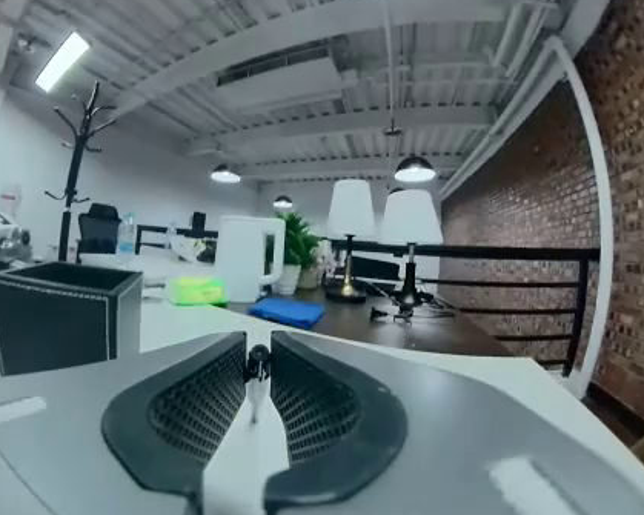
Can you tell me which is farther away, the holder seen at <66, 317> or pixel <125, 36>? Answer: Pixel <125, 36> is further away.
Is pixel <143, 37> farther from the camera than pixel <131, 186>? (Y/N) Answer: N
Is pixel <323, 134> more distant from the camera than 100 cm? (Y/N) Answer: Y
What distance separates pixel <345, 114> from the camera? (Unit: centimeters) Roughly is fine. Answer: Close to 349 cm.
